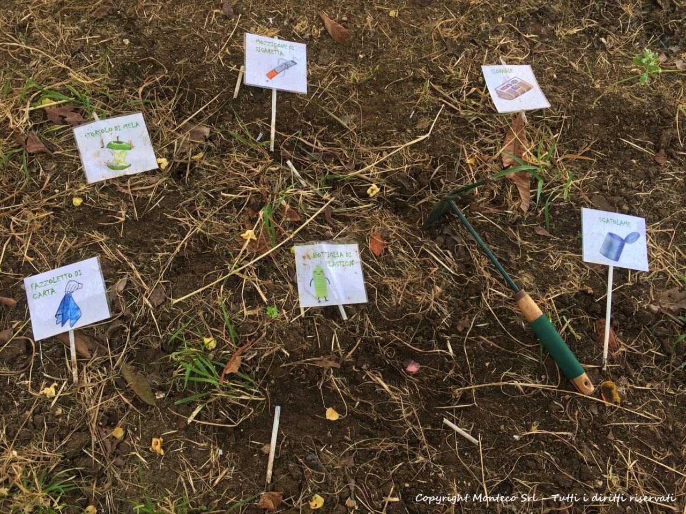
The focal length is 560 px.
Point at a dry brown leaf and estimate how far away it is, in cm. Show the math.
Position in the image: (519, 151)
Endpoints: (517, 115), (524, 212)
Size in the image = √((524 − 517)² + (212 − 115)²) = 97 px
Actual size ≈ 18.5 cm
Distance from the camera = focal length × actual size ÷ size in the image = 560 × 18.5 ÷ 97 = 106.8 cm
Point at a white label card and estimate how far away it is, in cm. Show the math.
Position in the image: (66, 298)
Endpoints: (31, 317), (103, 279)
Size in the image = √((103 − 31)² + (317 − 279)²) = 81 px
Actual size ≈ 12.8 cm
Distance from the camera = focal length × actual size ÷ size in the image = 560 × 12.8 ÷ 81 = 88.5 cm
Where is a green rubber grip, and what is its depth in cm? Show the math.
Position in the image: (556, 347)
Endpoints: (536, 318), (578, 376)
Size in the image = √((578 − 536)² + (376 − 318)²) = 72 px
Actual size ≈ 10.9 cm
Distance from the camera = focal length × actual size ÷ size in the image = 560 × 10.9 ÷ 72 = 84.8 cm
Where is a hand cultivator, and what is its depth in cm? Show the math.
Position in the image: (521, 298)
Endpoints: (446, 195), (590, 393)
Size in the image = √((590 − 446)² + (393 − 195)²) = 245 px
Actual size ≈ 37.7 cm
Distance from the camera = focal length × actual size ÷ size in the image = 560 × 37.7 ÷ 245 = 86.2 cm
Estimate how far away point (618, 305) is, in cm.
95.6
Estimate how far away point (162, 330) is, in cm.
87.2
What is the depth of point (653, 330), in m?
0.946
